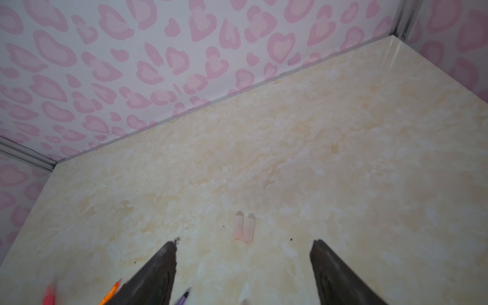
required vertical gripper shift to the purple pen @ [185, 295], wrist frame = down by 9 inches
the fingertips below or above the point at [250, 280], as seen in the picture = above
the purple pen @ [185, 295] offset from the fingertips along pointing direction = 3 inches
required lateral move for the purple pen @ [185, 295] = left
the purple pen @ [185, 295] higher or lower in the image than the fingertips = lower
